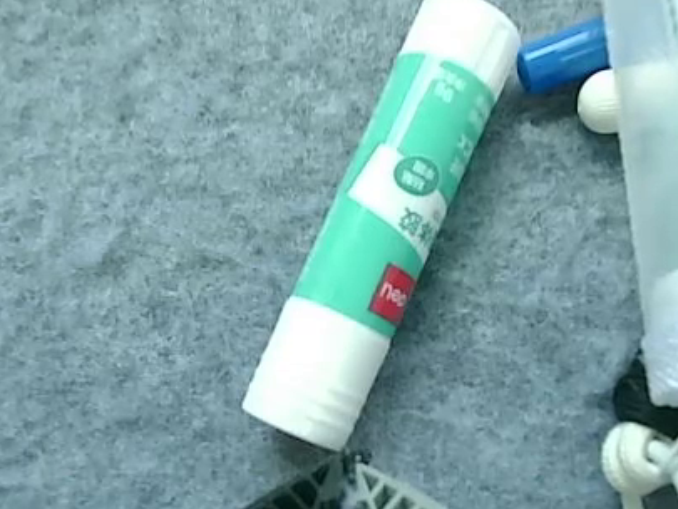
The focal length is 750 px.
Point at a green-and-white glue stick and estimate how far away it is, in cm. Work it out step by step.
Position in the image: (387, 211)
Edges: (289, 434), (482, 0)
Apparent span = √((482 − 289)² + (434 − 0)²) = 475 px
True span ≈ 7.9 cm
Depth = focal length × true span / apparent span = 750 × 7.9 / 475 = 12.5 cm
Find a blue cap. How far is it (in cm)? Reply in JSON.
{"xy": [563, 52], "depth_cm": 13.6}
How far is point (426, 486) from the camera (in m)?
0.138
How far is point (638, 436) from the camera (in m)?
0.118
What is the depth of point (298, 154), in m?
0.149
